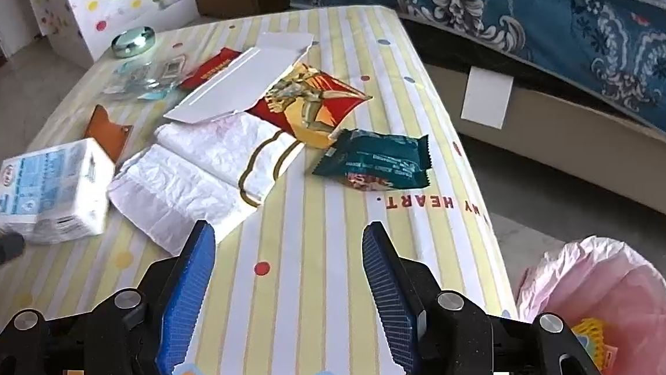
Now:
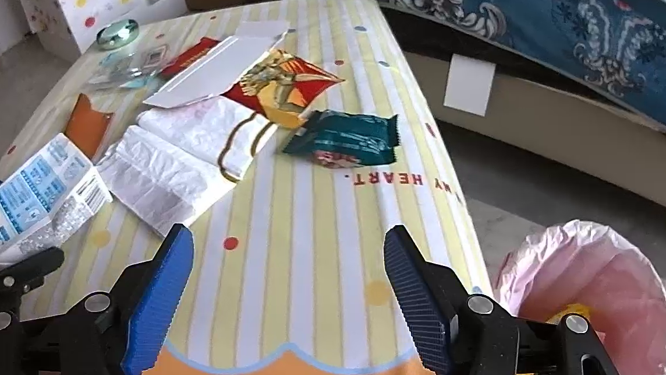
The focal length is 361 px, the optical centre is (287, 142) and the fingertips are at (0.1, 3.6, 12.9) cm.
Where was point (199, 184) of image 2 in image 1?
[219, 210]
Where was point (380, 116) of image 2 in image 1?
[410, 137]
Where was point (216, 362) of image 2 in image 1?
out of view
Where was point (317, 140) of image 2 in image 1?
[349, 163]
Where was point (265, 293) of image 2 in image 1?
[299, 321]
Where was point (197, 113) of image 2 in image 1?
[219, 130]
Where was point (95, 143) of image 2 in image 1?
[115, 156]
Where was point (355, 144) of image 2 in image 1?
[388, 167]
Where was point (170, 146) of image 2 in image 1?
[189, 166]
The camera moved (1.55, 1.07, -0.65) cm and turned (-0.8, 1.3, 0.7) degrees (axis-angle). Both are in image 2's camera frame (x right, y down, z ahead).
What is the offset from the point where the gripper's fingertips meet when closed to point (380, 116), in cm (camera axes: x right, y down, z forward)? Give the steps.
Match in image 1: (410, 137)
Lens distortion: too large to triangulate
Depth ≈ 25.9 cm
Right of the camera = (x − centre x) × depth ÷ focal length = (380 − 287) × 25.9 ÷ 361 = 6.7 cm
Down from the camera = (y − centre y) × depth ÷ focal length = (116 − 142) × 25.9 ÷ 361 = -1.9 cm
From the fingertips = (right, down, depth) − fingertips = (6.7, -1.9, 25.9) − (0.1, 3.6, 12.9) = (6.6, -5.5, 13.0) cm
Is that point where the fingertips would close? no
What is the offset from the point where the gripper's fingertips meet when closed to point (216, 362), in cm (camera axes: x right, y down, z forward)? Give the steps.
Match in image 1: out of view, so can't triangulate
Depth ≈ 15.7 cm
Right of the camera ≈ -3.6 cm
Down from the camera ≈ 11.2 cm
From the fingertips = (right, down, depth) − fingertips = (-3.6, 11.2, 15.7) − (0.1, 3.6, 12.9) = (-3.7, 7.6, 2.8) cm
Is that point where the fingertips would close? no
